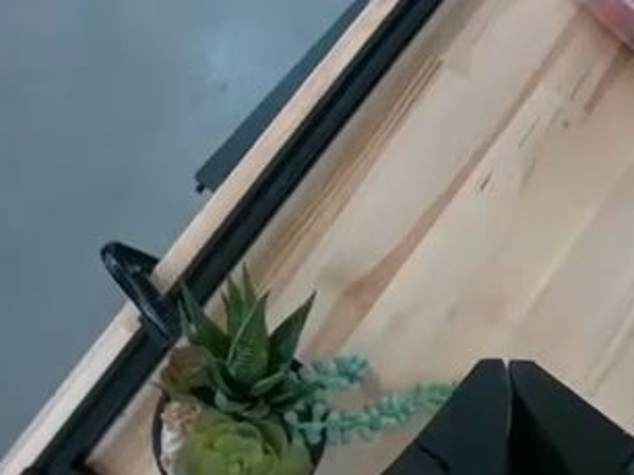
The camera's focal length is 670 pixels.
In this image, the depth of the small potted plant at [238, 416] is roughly 385 mm.
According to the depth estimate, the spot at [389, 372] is 441 mm from the camera.
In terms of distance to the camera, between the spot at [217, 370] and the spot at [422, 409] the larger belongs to the spot at [422, 409].
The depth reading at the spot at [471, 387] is 89 mm.
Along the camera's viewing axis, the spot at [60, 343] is 1496 mm out.
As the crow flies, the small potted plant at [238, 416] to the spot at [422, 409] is 120 mm.
